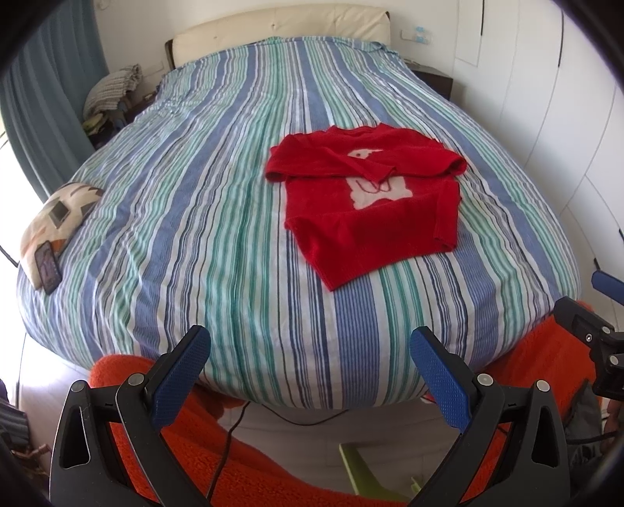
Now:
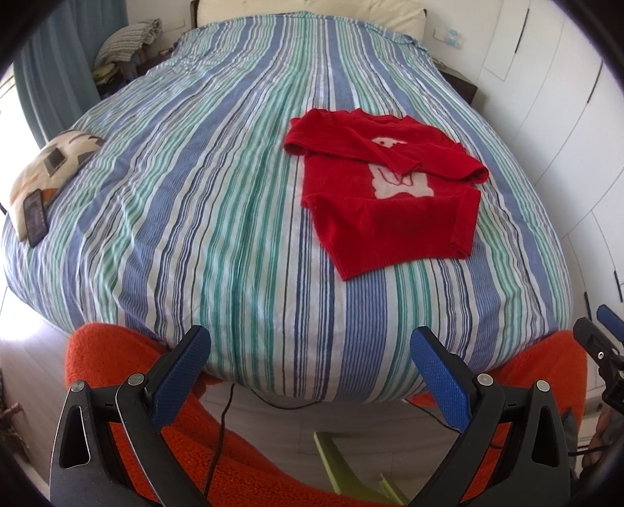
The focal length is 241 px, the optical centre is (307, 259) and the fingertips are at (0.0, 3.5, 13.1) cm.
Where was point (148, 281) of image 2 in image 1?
[158, 314]
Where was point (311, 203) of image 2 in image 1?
[292, 225]
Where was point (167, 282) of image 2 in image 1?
[174, 313]
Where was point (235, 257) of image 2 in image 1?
[231, 283]
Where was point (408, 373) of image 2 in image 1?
[409, 373]
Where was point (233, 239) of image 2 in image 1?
[228, 267]
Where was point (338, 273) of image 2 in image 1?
[325, 285]
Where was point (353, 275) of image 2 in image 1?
[340, 285]
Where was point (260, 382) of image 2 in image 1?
[268, 395]
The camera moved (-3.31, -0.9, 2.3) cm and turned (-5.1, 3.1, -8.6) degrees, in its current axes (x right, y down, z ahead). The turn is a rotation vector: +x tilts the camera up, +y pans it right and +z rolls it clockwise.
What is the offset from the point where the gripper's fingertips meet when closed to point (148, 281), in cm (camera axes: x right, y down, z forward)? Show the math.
Same point in image 1: (158, 314)
Lens distortion: too large to triangulate
Estimated depth ≈ 25.6 cm
Right of the camera ≈ -20.2 cm
Down from the camera ≈ 2.8 cm
From the fingertips = (right, down, depth) - fingertips = (-20.2, 2.8, 25.6) - (0.0, 3.5, 13.1) = (-20.2, -0.7, 12.5) cm
Is that point where the fingertips would close? no
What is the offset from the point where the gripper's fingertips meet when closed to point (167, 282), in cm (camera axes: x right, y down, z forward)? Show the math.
Same point in image 1: (174, 313)
Lens distortion: too large to triangulate
Estimated depth ≈ 25.8 cm
Right of the camera ≈ -17.1 cm
Down from the camera ≈ 2.9 cm
From the fingertips = (right, down, depth) - fingertips = (-17.1, 2.9, 25.8) - (0.0, 3.5, 13.1) = (-17.1, -0.6, 12.7) cm
Is that point where the fingertips would close? no
